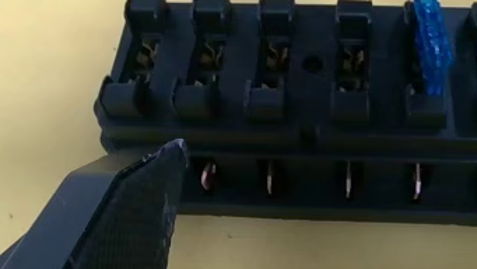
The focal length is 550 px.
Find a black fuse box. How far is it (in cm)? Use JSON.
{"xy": [301, 108], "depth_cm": 11.4}
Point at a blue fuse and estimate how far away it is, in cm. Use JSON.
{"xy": [431, 38], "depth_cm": 11.3}
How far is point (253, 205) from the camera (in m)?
0.12
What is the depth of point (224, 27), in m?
0.12
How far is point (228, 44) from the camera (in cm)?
12.4
